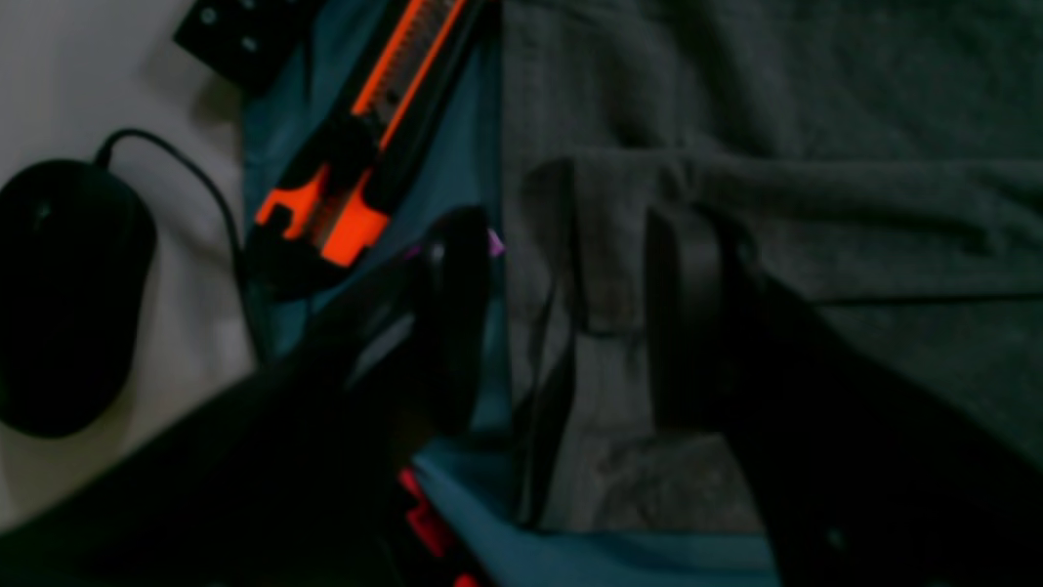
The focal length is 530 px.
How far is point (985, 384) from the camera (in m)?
0.20
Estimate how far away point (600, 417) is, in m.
0.20
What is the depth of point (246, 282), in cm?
21.2
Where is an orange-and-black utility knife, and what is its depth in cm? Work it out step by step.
Location: (333, 201)
Edge pixels: (343, 89), (429, 142)
Size in pixels = √((429 − 343)² + (142 − 89)²) = 101 px
Physical size ≈ 3.6 cm
Distance = focal length × physical size ÷ size in pixels = 530 × 3.6 ÷ 101 = 18.9 cm
